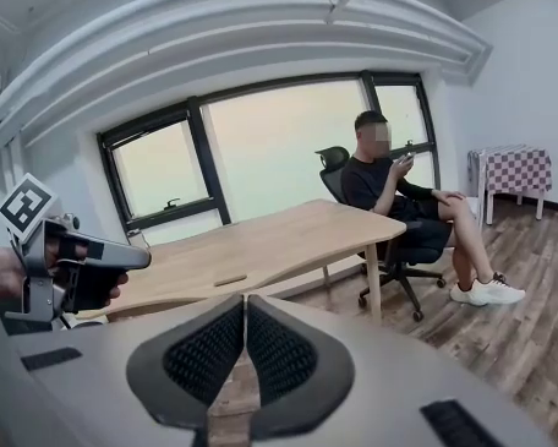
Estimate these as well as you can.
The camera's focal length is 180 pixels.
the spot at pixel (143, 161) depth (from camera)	124 cm
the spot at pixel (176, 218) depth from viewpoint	139 cm
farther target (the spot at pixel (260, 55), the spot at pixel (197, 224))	The spot at pixel (197, 224)
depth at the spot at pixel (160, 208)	138 cm
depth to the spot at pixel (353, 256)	171 cm
